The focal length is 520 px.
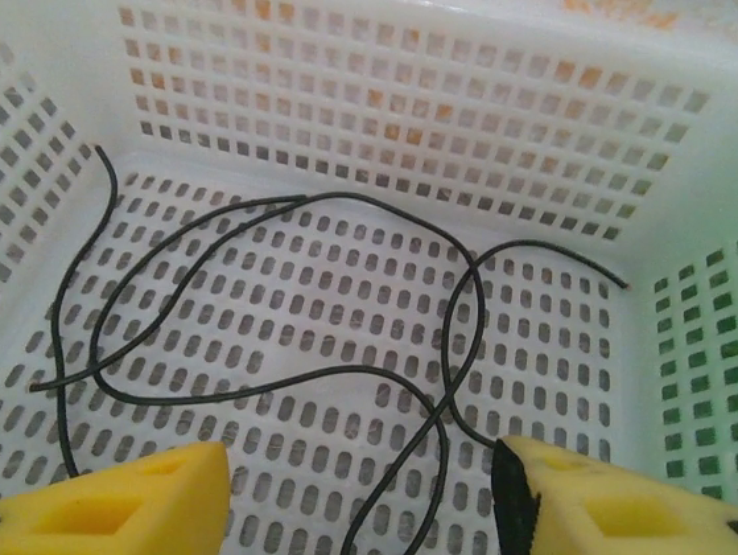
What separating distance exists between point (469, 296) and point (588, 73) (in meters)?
0.11

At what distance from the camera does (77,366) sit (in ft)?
0.70

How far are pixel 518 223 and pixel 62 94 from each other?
22.5 cm

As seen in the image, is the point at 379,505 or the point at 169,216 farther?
the point at 169,216

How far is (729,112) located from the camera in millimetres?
204

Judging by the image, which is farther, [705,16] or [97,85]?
[97,85]

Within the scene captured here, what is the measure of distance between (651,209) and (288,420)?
7.39 inches

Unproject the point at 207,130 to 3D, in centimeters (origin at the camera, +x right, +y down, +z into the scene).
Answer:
(-8.2, -7.5, 26.0)

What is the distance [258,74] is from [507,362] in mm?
172

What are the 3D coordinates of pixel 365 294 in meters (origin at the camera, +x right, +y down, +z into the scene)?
(-0.002, 0.008, 0.244)

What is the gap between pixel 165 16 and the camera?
0.725 ft

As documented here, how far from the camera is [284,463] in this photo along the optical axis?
8.01 inches

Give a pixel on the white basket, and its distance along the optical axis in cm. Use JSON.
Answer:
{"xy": [396, 74], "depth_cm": 22.2}

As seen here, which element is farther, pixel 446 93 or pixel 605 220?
pixel 605 220

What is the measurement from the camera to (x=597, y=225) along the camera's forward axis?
0.26 metres

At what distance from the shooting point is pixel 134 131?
262 millimetres

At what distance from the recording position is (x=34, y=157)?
8.80 inches

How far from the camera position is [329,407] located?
0.22 m
